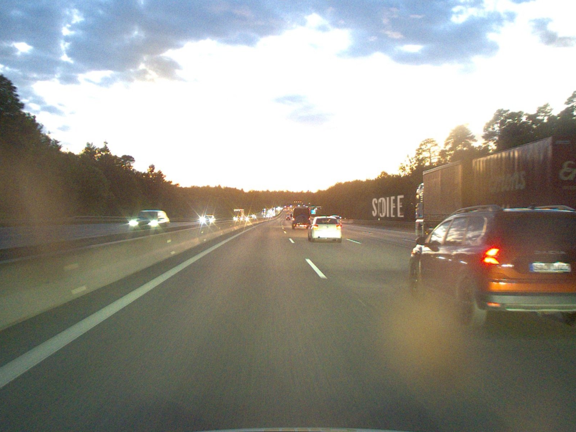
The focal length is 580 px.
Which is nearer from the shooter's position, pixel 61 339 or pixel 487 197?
pixel 61 339

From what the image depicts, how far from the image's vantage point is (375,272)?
53.5 feet

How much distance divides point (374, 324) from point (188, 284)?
228 inches

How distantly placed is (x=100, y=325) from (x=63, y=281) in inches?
90.2

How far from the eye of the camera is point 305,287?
12821mm

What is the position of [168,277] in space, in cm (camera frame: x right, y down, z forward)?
(-296, 145, 1441)

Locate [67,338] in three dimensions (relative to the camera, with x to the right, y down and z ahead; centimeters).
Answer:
(-275, 145, 721)

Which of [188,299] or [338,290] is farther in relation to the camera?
[338,290]

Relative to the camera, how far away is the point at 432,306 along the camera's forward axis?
33.2 feet

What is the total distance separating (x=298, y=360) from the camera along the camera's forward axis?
6309mm

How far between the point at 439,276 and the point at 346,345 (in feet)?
10.4

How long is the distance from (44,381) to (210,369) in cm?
156

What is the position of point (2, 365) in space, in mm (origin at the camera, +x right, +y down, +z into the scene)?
(-2952, 1475, 5967)

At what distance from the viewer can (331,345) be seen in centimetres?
707

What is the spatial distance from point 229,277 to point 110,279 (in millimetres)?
3169

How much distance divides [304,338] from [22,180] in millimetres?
79992

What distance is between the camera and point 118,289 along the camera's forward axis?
11931mm

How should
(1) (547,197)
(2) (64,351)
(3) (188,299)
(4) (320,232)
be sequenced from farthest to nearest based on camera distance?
(4) (320,232) > (1) (547,197) > (3) (188,299) > (2) (64,351)

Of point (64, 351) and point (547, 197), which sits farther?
point (547, 197)

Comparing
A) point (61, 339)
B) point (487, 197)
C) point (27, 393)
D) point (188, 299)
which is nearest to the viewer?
point (27, 393)

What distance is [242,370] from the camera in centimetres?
591

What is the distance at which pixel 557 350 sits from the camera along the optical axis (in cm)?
695

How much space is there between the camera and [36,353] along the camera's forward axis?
6472 millimetres
